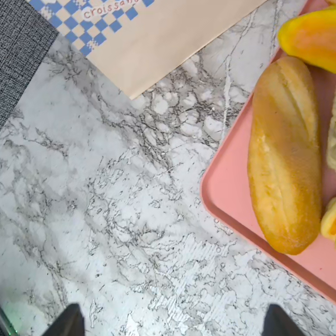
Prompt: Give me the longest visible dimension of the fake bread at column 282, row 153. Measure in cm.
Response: 19.4 centimetres.

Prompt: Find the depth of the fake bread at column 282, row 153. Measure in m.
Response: 0.276 metres.

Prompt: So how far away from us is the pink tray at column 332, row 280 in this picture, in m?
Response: 0.278 metres.

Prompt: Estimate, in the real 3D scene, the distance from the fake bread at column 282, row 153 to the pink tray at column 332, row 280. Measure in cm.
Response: 12.4 centimetres.

